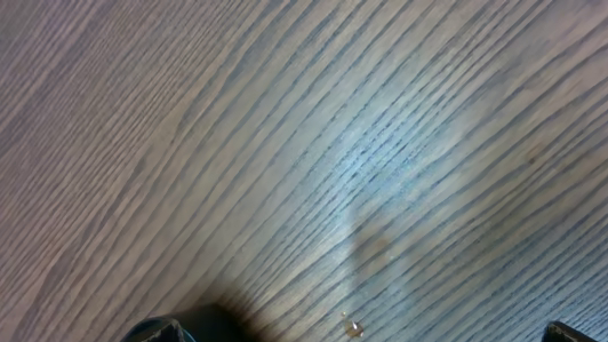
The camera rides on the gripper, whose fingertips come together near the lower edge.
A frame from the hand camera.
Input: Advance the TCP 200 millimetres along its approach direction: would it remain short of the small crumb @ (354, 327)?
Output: Nope
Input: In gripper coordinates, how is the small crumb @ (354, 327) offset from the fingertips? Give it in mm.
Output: The gripper should go 3 millimetres to the left, 79 millimetres down and 89 millimetres forward.
